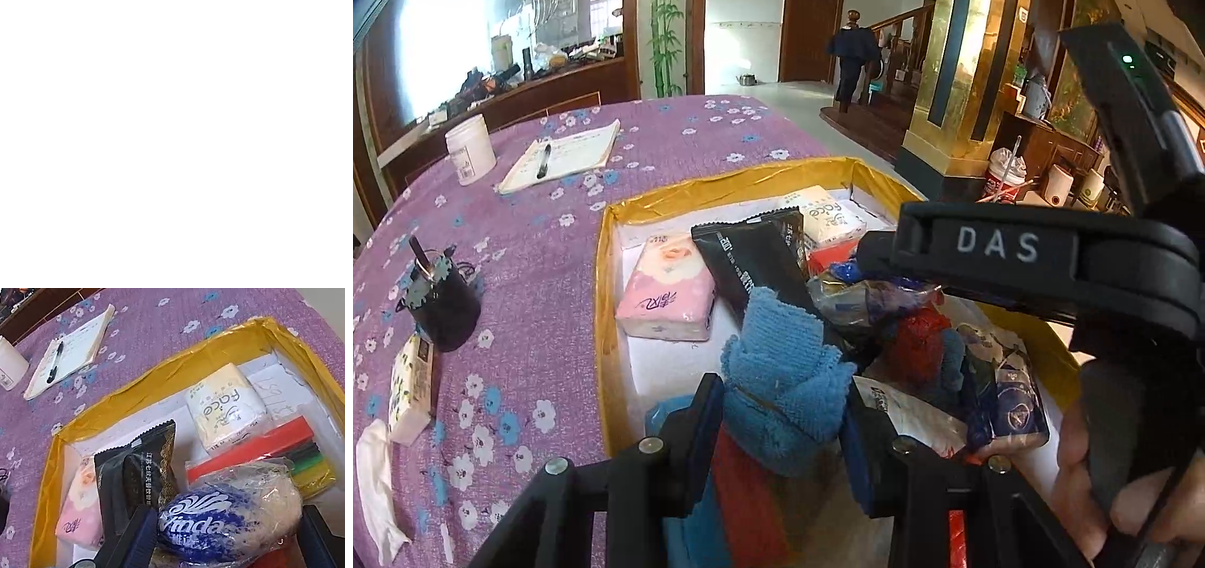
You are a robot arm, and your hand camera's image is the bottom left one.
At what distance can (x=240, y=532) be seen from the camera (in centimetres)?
10.2

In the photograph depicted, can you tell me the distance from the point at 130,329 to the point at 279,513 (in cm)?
41.1

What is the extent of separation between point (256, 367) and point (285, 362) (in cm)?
2.8

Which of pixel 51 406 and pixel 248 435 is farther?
pixel 51 406

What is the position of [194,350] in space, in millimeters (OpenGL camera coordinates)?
(17, 62, -232)

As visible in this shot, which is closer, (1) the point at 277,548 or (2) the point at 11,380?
(1) the point at 277,548

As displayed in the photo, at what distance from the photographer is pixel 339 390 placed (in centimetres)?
13.1

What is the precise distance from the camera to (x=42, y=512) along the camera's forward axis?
226 mm

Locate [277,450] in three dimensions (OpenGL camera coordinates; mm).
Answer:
(60, -13, -162)

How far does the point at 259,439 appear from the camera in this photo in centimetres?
17.5

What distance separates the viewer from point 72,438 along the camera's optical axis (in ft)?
0.918

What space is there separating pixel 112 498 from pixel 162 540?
0.212 feet

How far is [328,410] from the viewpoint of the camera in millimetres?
168

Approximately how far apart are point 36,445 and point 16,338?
1.147 metres

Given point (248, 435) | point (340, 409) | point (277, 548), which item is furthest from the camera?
point (248, 435)

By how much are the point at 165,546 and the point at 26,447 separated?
34.6cm

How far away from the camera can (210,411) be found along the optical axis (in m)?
0.205

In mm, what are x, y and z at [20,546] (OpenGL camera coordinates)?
(-175, -127, -279)

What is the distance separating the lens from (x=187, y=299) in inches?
16.68

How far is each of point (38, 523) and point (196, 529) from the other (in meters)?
0.168

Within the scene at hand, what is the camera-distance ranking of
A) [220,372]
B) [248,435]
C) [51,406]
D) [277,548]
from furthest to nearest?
1. [51,406]
2. [220,372]
3. [248,435]
4. [277,548]

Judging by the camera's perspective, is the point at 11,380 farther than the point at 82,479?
Yes

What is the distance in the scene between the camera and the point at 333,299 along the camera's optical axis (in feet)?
4.634
